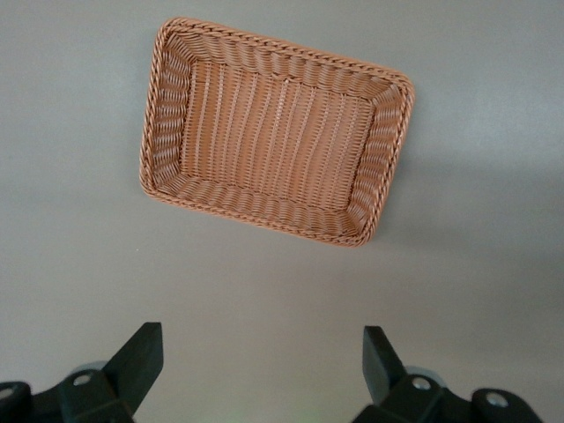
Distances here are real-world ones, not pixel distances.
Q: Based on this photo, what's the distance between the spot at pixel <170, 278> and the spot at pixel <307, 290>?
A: approximately 0.236m
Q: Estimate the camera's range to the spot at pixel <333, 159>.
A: approximately 0.519m
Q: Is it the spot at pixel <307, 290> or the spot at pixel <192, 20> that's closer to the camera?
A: the spot at pixel <192, 20>
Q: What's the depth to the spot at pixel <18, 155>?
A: approximately 0.543m
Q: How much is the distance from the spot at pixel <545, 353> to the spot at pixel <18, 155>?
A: approximately 0.943m
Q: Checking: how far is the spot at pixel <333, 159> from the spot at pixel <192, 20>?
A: approximately 0.266m
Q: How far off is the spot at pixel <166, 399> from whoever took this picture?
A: approximately 0.646m
